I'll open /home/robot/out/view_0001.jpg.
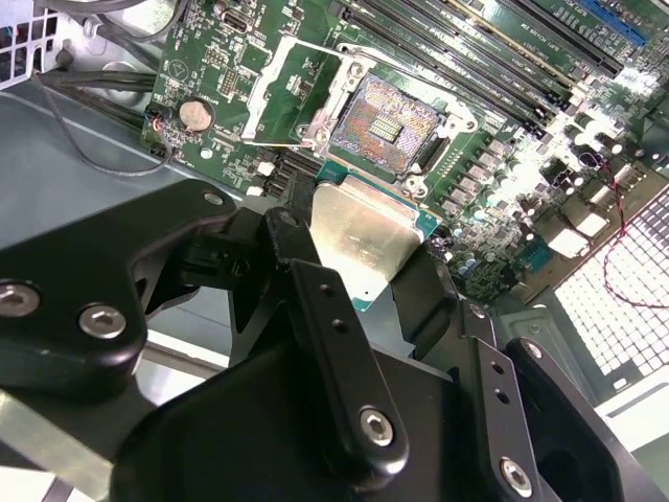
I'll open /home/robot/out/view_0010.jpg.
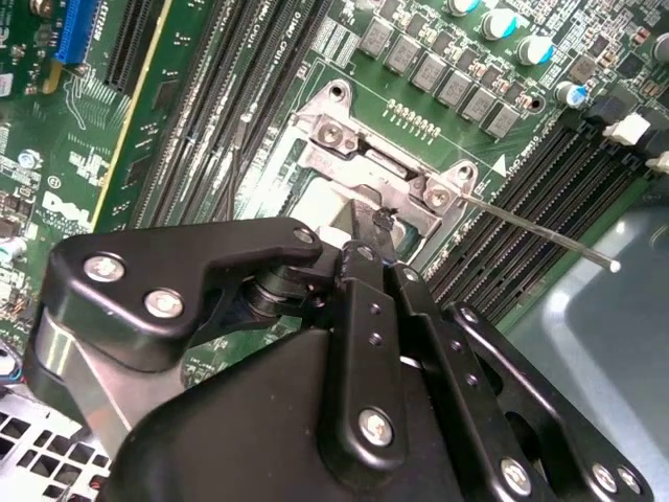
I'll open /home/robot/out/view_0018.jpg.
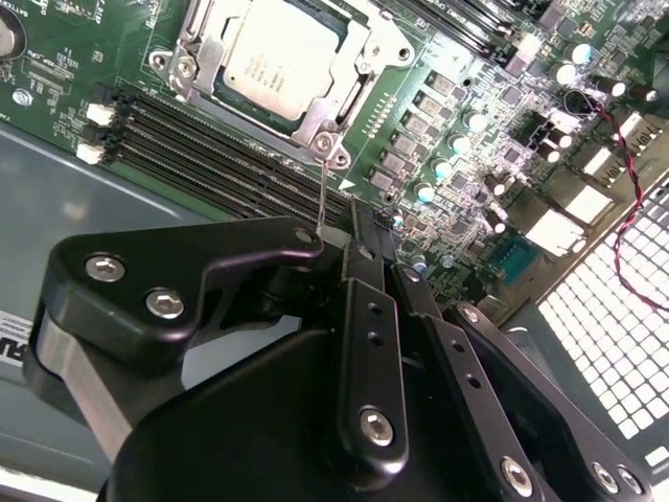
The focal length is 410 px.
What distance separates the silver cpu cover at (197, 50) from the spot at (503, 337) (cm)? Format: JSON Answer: {"estimate_cm": 16.6}
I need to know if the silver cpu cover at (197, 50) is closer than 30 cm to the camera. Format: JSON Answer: {"estimate": true}
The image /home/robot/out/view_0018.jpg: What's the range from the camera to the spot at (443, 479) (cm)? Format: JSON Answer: {"estimate_cm": 6.8}
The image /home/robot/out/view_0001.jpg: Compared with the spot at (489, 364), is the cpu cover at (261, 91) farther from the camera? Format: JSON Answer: {"estimate": true}
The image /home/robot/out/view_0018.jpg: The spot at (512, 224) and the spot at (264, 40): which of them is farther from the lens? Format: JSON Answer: {"estimate": "spot at (512, 224)"}
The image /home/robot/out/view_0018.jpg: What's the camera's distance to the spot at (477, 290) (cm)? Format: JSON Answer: {"estimate_cm": 22.8}
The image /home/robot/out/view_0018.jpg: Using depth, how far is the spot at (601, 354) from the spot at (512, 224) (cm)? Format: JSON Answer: {"estimate_cm": 8.2}
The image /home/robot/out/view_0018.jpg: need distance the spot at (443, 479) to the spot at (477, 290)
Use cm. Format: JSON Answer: {"estimate_cm": 17.2}
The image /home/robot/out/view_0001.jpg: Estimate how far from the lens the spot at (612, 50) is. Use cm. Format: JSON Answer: {"estimate_cm": 23.9}
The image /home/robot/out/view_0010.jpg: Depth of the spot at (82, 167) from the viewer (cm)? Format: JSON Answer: {"estimate_cm": 16.3}
